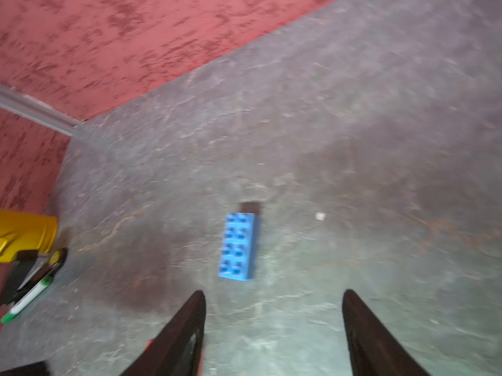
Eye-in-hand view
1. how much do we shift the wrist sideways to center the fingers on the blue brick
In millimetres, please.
Left 38 millimetres
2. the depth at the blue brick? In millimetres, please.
220 millimetres
